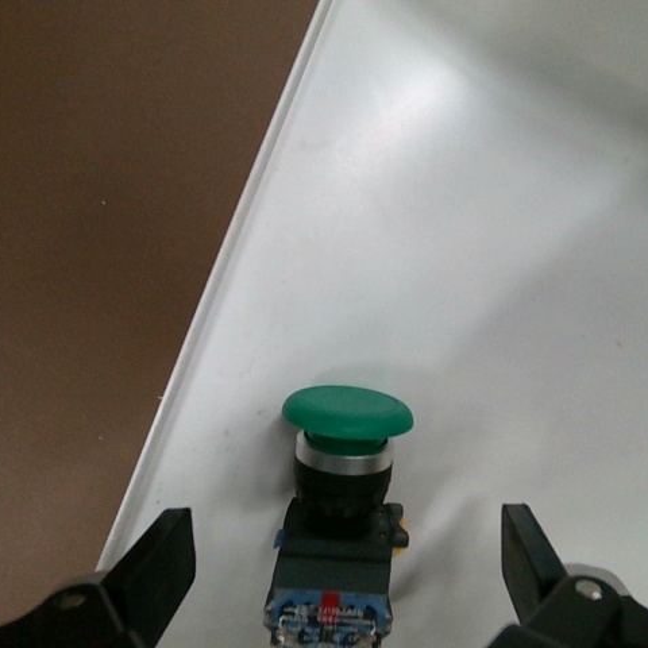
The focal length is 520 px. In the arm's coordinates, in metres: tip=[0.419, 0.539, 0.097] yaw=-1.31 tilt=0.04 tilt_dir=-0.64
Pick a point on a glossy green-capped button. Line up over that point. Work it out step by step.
Glossy green-capped button: pixel (344, 419)
Spot straight below the gripper: (348, 516)
Error right in the picture ≈ 0.000 m
Error up in the picture ≈ 0.035 m
Picture right, in the arm's axes = (cos(yaw), sin(yaw)) = (cos(-1.31), sin(-1.31)) = (0.258, -0.966)
Picture up, in the arm's axes = (-sin(yaw), cos(yaw)) = (0.966, 0.258)
Move = error right · picture right + error up · picture up = 0.000 · (0.258, -0.966) + 0.035 · (0.966, 0.258) = (0.034, 0.009) m
Target = tip + move = (0.419, 0.539) + (0.034, 0.009) = (0.453, 0.548) m
Length of the move = √(0.034² + 0.009²) = 0.035 m
Lined up before moving (within 0.02 m)? 0.035 ≥ 0.02, so no
